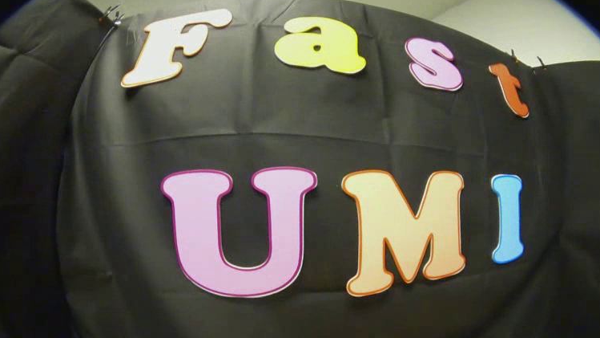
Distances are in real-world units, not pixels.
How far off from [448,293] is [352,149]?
46.5 centimetres

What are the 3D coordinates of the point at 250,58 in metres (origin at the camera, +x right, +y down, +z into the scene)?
(-0.110, -0.302, 0.539)

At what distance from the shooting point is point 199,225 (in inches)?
17.39

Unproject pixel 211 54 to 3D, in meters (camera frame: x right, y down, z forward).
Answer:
(-0.204, -0.325, 0.531)

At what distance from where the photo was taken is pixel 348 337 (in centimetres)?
44.0

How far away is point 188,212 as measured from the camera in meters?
0.444

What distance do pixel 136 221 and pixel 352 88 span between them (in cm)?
57.2

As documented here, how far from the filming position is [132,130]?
1.532 feet

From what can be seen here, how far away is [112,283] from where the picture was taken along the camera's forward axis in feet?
1.324

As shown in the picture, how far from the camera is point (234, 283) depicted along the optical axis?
42.7cm

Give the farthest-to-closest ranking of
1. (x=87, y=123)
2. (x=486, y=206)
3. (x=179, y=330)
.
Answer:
(x=486, y=206)
(x=87, y=123)
(x=179, y=330)

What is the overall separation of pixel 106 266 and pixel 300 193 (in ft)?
1.561

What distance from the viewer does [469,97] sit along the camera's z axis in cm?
60.1

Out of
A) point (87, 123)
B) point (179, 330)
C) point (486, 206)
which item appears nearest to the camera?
point (179, 330)

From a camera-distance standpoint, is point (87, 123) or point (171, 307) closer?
point (171, 307)

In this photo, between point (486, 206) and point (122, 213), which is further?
point (486, 206)

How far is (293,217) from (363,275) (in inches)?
7.89

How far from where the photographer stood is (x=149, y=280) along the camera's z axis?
412 millimetres

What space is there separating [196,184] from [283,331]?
389 mm

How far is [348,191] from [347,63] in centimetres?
36.2

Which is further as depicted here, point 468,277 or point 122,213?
point 468,277

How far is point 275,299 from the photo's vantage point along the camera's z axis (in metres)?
0.435

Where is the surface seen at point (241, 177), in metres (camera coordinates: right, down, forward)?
(-0.110, 0.017, 0.472)
